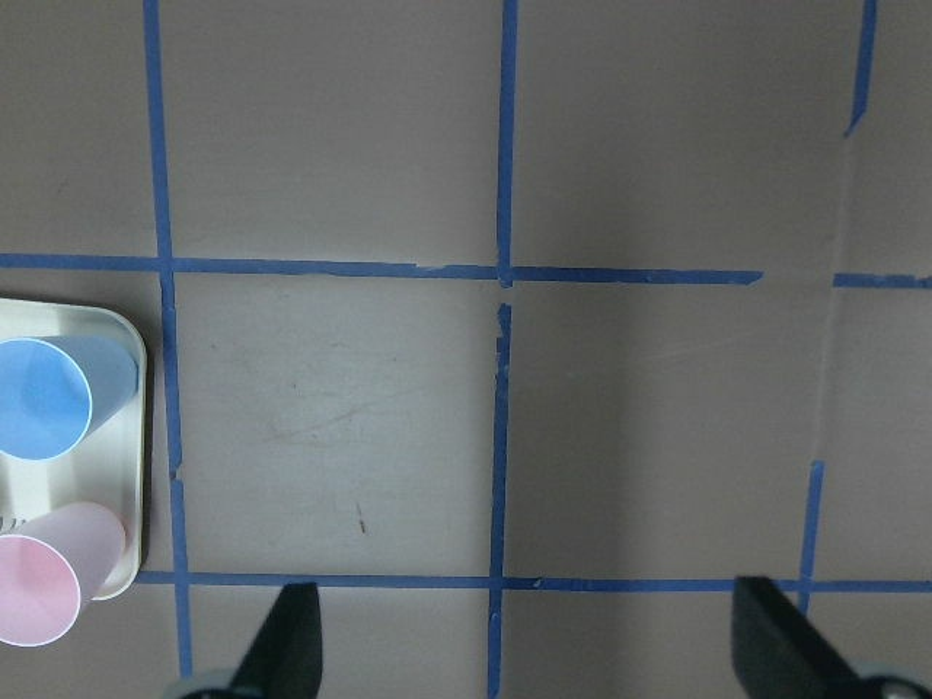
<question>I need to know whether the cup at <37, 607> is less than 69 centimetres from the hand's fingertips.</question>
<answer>Yes</answer>
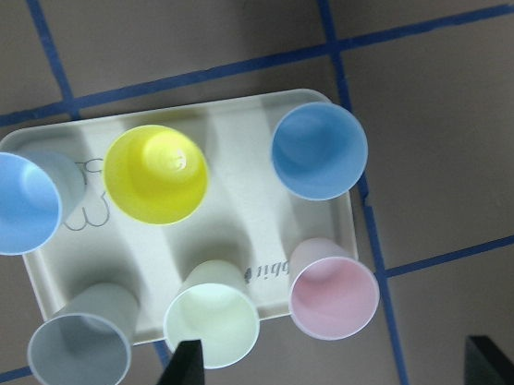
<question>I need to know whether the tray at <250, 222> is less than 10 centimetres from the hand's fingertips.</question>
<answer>No</answer>
